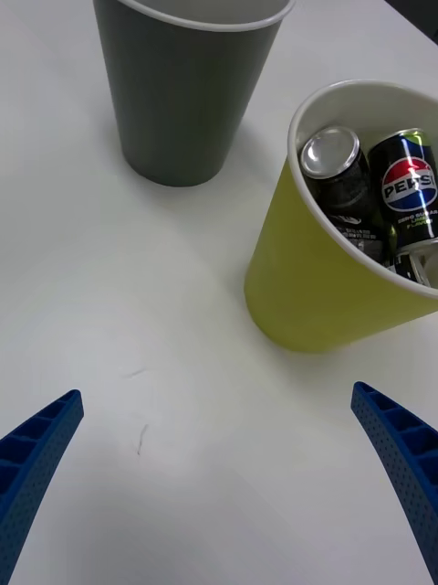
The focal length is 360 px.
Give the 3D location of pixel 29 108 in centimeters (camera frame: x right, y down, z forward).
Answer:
(-27.0, -27.1, 51.4)

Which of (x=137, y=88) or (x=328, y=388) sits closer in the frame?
(x=137, y=88)

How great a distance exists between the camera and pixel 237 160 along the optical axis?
0.545m

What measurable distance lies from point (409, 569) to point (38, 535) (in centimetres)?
36.4

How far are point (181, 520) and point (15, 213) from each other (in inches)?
15.52

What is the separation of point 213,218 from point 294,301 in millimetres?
207

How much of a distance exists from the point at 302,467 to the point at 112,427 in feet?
0.674

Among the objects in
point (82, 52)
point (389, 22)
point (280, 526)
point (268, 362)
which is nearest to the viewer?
point (280, 526)

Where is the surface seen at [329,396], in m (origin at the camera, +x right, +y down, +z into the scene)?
(0.135, 0.119, 0.423)

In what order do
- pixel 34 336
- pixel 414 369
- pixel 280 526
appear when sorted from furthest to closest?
pixel 414 369 > pixel 34 336 > pixel 280 526

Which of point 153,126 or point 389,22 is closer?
point 153,126

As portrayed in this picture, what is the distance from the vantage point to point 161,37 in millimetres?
303

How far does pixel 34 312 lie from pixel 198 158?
0.269m

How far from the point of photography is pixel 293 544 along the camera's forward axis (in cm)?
35.1

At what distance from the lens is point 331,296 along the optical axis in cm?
28.9

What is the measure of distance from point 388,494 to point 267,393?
170 millimetres

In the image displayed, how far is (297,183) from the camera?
9.52 inches

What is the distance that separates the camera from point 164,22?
29.0cm

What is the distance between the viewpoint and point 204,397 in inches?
15.48

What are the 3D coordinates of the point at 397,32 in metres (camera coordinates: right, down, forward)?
(0.395, -0.570, 0.770)

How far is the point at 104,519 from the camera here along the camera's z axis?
32.6cm

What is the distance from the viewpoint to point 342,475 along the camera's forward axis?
38.8cm

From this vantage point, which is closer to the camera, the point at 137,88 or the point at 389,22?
the point at 137,88
